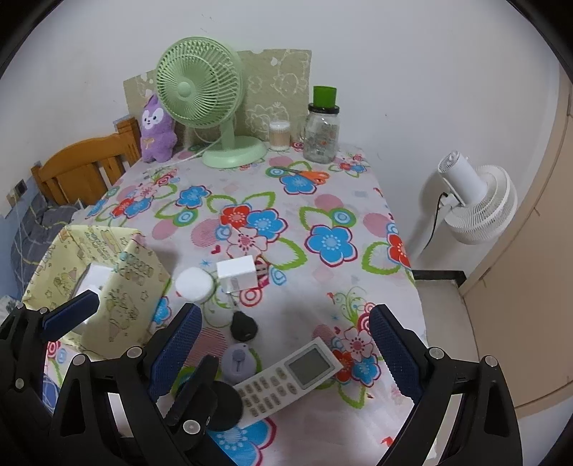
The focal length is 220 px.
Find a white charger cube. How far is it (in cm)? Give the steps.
Position in the image: (236, 274)
Endpoints: (218, 278), (256, 270)
Size in the image = √((256 − 218)² + (278 − 270)²) = 39 px
Real size ≈ 4.5 cm
Distance = focal length × real size ÷ size in the image = 220 × 4.5 ÷ 39 = 25.4 cm
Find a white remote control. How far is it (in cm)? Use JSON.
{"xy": [290, 376], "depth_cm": 18.7}
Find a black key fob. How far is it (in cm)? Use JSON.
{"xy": [244, 324], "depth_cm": 23.9}
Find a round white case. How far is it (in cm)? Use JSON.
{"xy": [194, 284], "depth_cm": 25.9}
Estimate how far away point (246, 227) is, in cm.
35.1
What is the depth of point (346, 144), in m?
0.593
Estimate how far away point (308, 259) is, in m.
0.309
